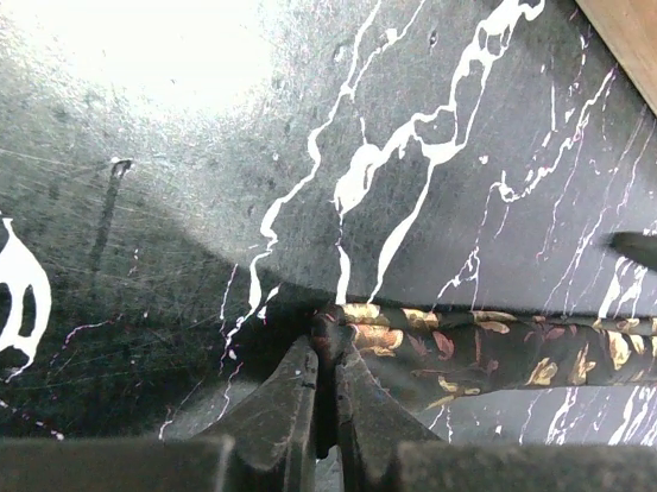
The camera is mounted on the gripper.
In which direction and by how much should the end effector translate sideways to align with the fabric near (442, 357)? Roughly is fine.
4 centimetres right

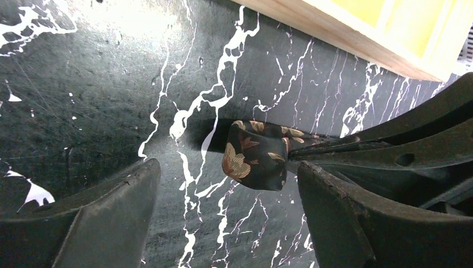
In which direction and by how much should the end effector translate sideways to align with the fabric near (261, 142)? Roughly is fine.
2 centimetres right

